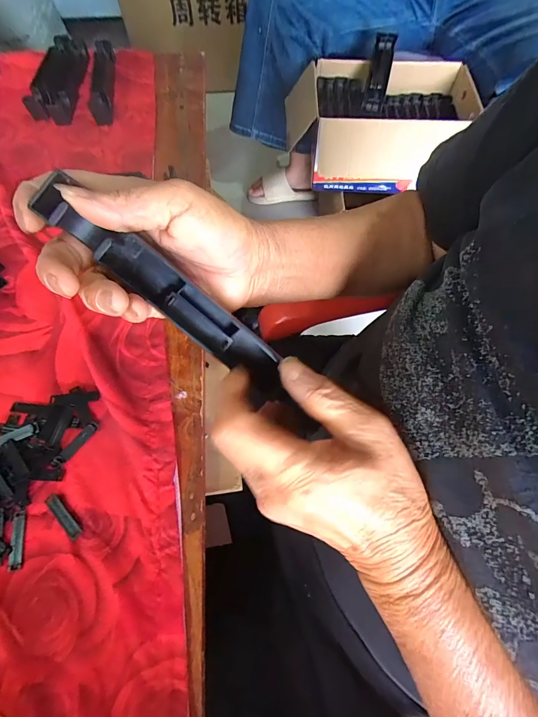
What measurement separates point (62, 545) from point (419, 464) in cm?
29.6

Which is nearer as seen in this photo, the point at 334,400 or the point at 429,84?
the point at 334,400

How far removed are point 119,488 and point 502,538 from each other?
11.40 inches

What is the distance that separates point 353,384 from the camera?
0.273m

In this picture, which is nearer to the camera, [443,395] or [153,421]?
[443,395]

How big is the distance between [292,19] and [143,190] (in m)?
0.909

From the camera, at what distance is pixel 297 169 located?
1.055 m

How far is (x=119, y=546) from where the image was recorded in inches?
11.60

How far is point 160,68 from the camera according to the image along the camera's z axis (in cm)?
59.1

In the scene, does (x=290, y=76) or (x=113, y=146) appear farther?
(x=290, y=76)

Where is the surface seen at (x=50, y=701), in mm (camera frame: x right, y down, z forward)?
(-157, 246, 252)

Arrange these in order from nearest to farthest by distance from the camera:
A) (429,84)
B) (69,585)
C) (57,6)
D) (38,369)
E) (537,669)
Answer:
1. (537,669)
2. (69,585)
3. (38,369)
4. (429,84)
5. (57,6)

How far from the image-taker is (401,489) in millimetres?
180

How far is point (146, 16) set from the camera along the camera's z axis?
113.4cm

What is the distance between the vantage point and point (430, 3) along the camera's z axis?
835mm

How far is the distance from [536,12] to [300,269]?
919 mm

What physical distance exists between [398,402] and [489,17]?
107.2 centimetres

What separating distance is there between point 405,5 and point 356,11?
12.4 cm

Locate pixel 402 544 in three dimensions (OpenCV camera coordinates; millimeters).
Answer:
(67, 94, 176)

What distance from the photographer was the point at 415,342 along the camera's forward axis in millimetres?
217

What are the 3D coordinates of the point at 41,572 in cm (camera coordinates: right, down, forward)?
(-18.7, 17.7, 28.9)

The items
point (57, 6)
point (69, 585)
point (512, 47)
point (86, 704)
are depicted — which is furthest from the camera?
point (57, 6)

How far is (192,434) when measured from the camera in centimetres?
33.5
